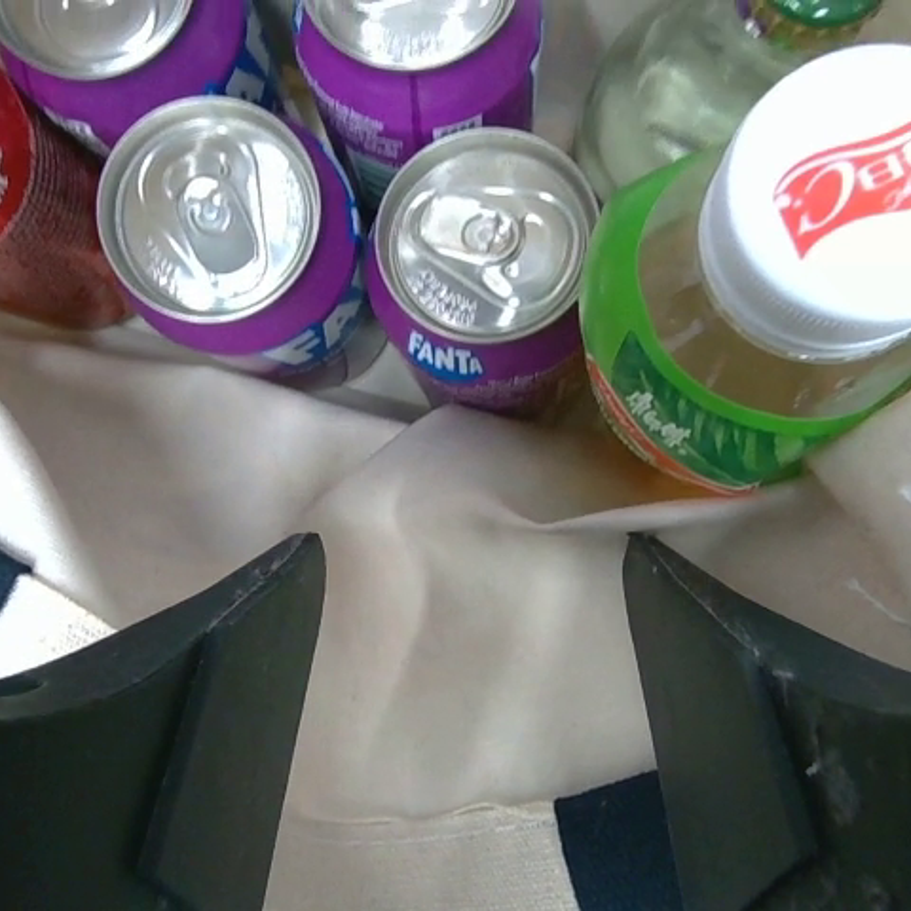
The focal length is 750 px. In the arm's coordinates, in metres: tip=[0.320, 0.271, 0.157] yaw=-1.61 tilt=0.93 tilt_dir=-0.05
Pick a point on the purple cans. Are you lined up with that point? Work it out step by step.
Purple cans: pixel (484, 238)
Where the gripper would land, going straight down: (472, 549)
Gap right in the image ≈ 0.003 m
Gap up in the image ≈ 0.072 m
Image right, in the arm's axes = (cos(yaw), sin(yaw)) = (cos(-1.61), sin(-1.61)) = (-0.039, -0.999)
Image up, in the arm's axes = (-sin(yaw), cos(yaw)) = (0.999, -0.039)
Move = gap right × image right + gap up × image up = 0.003 × (-0.039, -0.999) + 0.072 × (0.999, -0.039) = (0.072, -0.006) m
Target = tip + move = (0.320, 0.271) + (0.072, -0.006) = (0.392, 0.265) m
Length of the move = √(0.072² + (-0.006)²) = 0.072 m
Lined up (within 0.02 m)? 0.072 ≥ 0.02, so no
